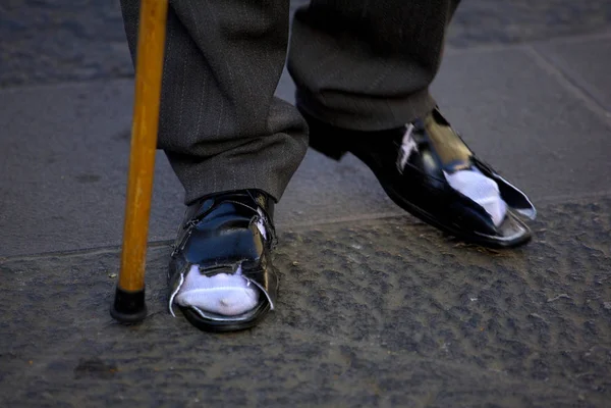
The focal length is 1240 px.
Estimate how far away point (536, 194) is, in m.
1.442
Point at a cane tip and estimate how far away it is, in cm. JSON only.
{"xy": [128, 306], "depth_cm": 116.3}
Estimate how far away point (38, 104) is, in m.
1.659
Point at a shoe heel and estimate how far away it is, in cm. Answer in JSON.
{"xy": [327, 148], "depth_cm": 143.2}
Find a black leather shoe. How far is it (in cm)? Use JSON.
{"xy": [428, 179], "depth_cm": 135.1}
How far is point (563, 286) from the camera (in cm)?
127.1
